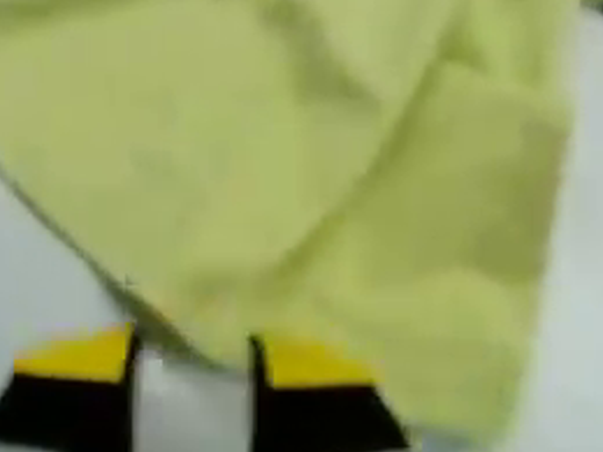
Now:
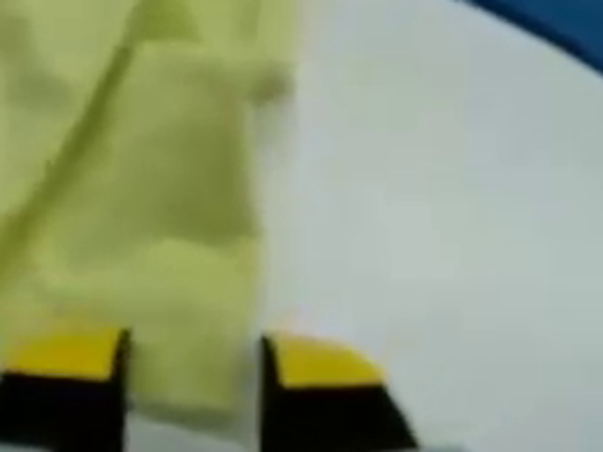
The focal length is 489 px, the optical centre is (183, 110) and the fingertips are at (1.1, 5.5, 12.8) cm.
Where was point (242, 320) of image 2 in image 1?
[520, 361]
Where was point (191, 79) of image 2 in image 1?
[527, 123]
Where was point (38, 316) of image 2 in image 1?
[315, 328]
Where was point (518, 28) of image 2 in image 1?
out of view
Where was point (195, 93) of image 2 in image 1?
[529, 137]
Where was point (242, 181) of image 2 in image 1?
[539, 228]
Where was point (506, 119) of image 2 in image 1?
out of view
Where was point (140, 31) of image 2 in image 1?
[440, 52]
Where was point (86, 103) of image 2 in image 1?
[397, 117]
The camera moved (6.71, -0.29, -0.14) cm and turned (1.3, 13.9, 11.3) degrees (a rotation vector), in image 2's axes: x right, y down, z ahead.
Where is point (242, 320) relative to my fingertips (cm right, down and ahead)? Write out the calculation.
In image 1: (520, 361)
Lens distortion: too large to triangulate
Depth by eye ~ 12.8 cm
Right of the camera ~ 1.7 cm
Down from the camera ~ 5.9 cm
From the fingertips = (right, down, depth) - fingertips = (1.7, 5.9, 12.8) - (1.1, 5.5, 12.8) = (0.6, 0.4, 0.0) cm
Is that point where the fingertips would close? yes
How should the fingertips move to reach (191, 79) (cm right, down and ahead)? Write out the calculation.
In image 1: (527, 123)
Lens distortion: too large to triangulate
Depth by eye ~ 16.9 cm
Right of the camera = (x - centre x) * depth / focal length = (191 - 183) * 16.9 / 489 = 0.3 cm
Down from the camera = (y - centre y) * depth / focal length = (79 - 110) * 16.9 / 489 = -1.1 cm
From the fingertips = (right, down, depth) - fingertips = (0.3, -1.1, 16.9) - (1.1, 5.5, 12.8) = (-0.8, -6.6, 4.1) cm
Is that point where the fingertips would close? no
